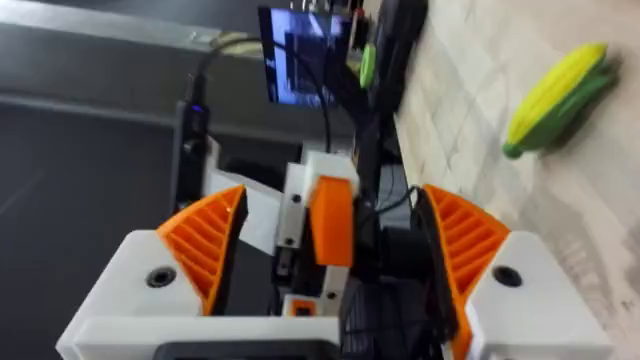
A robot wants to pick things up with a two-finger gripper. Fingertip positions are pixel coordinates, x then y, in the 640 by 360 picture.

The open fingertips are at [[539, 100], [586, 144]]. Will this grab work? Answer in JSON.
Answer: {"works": true}

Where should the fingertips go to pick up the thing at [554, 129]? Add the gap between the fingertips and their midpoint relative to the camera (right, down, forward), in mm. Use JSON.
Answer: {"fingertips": [[584, 41], [622, 103]], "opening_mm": 61, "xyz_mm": [171, -65, 226]}

